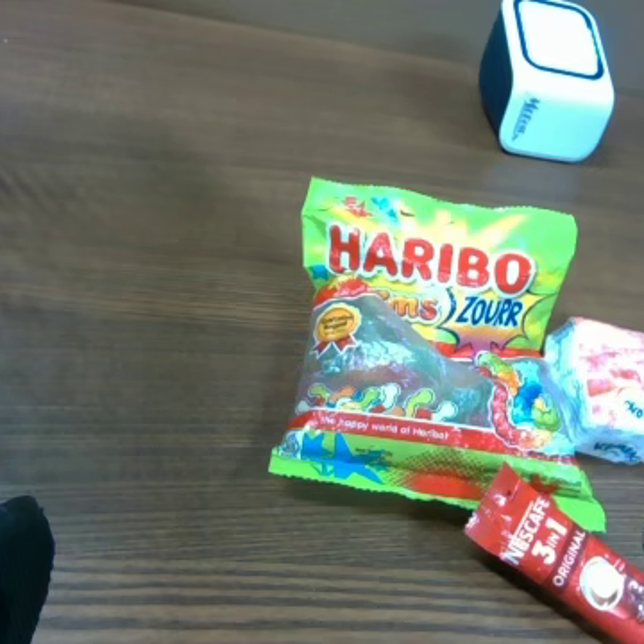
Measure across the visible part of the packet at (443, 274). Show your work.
Real size ≈ 13.1 cm
Endpoints: (303, 255), (556, 290)
Size in pixels = √((556 - 303)² + (290 - 255)²) = 255 px
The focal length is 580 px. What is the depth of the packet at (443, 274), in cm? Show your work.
Distance = focal length × real size / size in pixels = 580 × 13.1 / 255 = 29.8 cm
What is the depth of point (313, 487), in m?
0.244
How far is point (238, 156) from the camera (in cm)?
39.4
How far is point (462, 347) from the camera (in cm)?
29.3
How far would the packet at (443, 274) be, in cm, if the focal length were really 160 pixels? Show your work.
Distance = focal length × real size / size in pixels = 160 × 13.1 / 255 = 8.2 cm
